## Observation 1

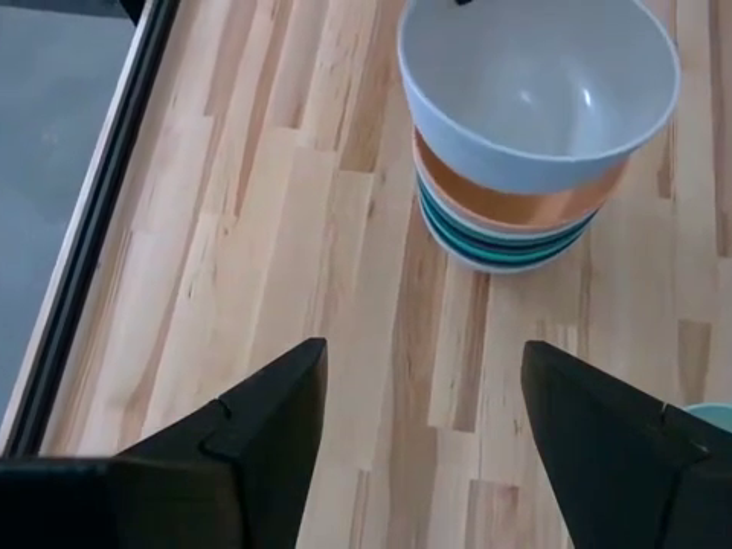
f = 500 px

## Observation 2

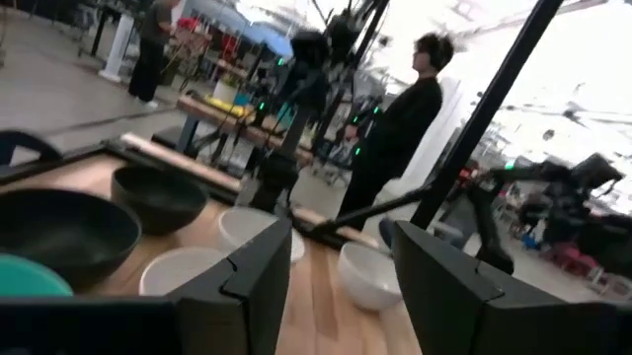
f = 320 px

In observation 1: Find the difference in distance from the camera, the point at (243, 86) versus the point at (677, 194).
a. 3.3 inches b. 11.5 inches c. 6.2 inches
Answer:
a. 3.3 inches
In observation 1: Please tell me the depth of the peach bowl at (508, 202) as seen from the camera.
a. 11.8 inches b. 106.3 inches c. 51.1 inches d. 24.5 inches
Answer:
a. 11.8 inches
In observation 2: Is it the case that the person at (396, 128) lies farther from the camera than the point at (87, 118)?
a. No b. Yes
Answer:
a. No
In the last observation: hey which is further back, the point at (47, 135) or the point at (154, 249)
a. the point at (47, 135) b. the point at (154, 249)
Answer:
a. the point at (47, 135)
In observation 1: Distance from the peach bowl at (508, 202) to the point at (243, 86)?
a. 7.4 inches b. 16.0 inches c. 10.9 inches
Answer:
b. 16.0 inches
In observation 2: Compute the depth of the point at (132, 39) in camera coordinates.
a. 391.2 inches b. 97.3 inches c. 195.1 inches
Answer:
c. 195.1 inches
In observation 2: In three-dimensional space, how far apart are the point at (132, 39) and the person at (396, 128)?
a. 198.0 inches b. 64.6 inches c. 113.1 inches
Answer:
a. 198.0 inches
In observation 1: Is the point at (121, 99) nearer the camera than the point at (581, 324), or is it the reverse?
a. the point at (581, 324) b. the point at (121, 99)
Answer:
a. the point at (581, 324)
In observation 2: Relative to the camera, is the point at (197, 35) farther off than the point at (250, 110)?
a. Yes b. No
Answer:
a. Yes
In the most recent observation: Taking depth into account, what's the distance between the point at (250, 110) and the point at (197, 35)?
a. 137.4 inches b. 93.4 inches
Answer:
a. 137.4 inches
